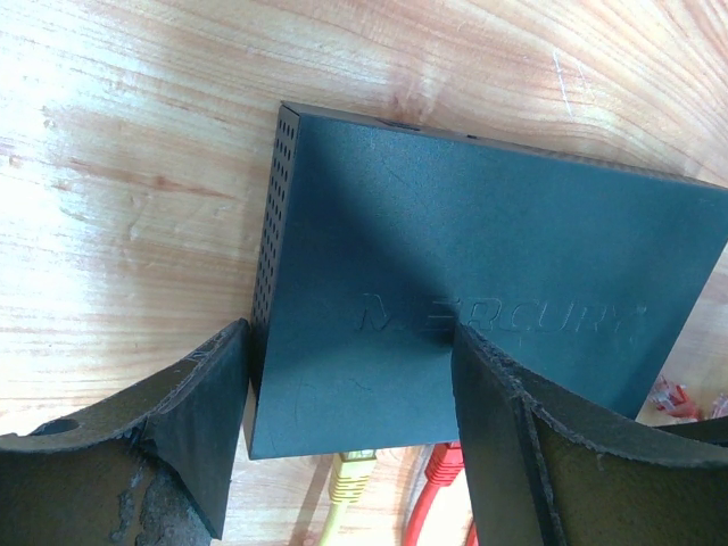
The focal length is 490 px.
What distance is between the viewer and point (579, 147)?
0.17 metres

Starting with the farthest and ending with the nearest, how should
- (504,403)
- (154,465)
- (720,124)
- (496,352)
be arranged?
(720,124) → (496,352) → (504,403) → (154,465)

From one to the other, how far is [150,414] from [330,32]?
0.10 metres

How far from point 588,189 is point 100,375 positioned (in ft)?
0.50

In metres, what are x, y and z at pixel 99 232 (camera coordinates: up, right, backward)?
(0.011, -0.069, -0.127)

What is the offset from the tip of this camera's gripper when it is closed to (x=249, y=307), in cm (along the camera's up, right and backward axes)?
(0.8, -3.1, -0.1)

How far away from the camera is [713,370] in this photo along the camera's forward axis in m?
0.25

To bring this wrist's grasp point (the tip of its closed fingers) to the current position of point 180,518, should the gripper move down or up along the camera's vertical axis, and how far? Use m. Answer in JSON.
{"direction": "down", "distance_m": 0.024}

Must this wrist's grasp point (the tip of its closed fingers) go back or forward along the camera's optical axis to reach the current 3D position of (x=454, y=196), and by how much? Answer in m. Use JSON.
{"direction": "back", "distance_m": 0.020}

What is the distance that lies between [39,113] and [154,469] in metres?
0.09

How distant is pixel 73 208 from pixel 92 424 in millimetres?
70

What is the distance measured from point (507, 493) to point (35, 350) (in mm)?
127

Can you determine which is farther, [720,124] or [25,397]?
[720,124]

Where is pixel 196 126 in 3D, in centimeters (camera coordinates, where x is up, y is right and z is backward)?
(3.7, -4.3, -12.4)

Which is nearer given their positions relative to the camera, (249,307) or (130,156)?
(130,156)

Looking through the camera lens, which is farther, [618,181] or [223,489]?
[618,181]

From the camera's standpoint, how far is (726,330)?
243 mm

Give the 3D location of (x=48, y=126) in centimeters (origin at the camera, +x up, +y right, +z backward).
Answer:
(3.4, -7.4, -11.3)

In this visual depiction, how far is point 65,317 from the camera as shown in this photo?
0.436ft

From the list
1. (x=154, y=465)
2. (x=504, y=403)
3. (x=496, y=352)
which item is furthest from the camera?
(x=496, y=352)

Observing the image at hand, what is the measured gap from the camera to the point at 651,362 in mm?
189

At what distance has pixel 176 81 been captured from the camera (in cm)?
11.8

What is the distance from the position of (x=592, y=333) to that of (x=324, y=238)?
0.345 feet

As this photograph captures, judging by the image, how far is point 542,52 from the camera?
14.8 centimetres

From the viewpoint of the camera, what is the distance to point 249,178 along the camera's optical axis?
13.4cm

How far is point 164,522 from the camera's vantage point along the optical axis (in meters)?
0.08

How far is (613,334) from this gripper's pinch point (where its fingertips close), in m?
0.10
